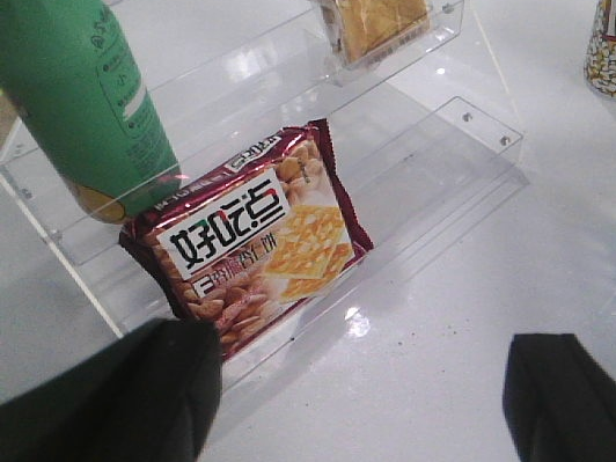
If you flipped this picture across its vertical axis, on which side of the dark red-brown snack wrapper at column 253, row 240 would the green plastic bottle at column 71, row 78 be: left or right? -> right
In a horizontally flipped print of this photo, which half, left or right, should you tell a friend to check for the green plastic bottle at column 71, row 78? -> right
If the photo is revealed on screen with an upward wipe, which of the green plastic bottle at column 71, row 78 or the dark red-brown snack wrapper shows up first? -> the dark red-brown snack wrapper
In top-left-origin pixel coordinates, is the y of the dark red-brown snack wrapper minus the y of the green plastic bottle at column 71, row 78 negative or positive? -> positive
